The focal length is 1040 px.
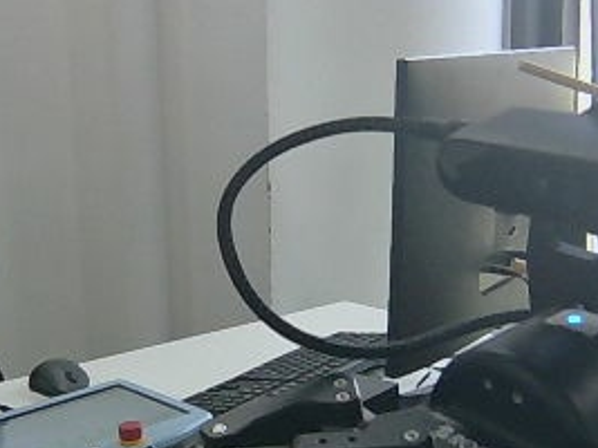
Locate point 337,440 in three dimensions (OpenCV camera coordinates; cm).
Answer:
(1.2, 6.7, 32.4)

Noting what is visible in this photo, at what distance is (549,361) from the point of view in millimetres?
313

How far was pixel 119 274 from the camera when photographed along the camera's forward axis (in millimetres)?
2926

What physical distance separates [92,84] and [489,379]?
2.703 meters

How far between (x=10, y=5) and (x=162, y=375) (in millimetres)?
1636

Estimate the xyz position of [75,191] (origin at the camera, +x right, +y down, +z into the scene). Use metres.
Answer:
(-0.655, -0.097, 3.015)

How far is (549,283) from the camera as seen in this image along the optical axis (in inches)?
13.83

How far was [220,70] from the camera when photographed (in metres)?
2.624

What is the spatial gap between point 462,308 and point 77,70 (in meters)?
2.010

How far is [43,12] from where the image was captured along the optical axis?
9.442ft

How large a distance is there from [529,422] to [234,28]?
92.34 inches

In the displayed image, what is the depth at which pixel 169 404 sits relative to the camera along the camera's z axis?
51.18 inches

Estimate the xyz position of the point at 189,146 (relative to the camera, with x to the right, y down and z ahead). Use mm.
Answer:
(-286, -202, 2720)

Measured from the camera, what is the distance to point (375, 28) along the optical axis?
2809 millimetres

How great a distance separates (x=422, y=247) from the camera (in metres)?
1.080

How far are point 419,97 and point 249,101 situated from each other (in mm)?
1570

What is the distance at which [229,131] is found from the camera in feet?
8.649

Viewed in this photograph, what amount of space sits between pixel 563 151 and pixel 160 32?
8.278 feet
